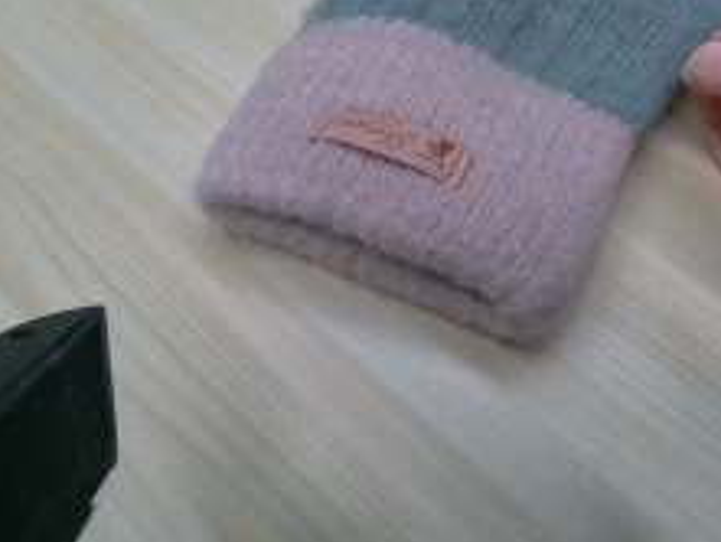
Seen from the camera, the point at (719, 207) lies at a depth of 6.0 inches.
The segment joining the point at (27, 31) and the point at (386, 439) has a length of 5.8 inches.
The image puts the point at (265, 93) at a depth of 5.9 inches.
The point at (579, 226) has a depth from the camera of 5.3 inches.
The point at (367, 527) lies at roughly 4.8 inches from the camera.
The front-to-back separation from the point at (386, 439) back to the point at (27, 31) is 2.4 inches.
The point at (647, 497) and the point at (579, 226) are 2.0 inches apart.
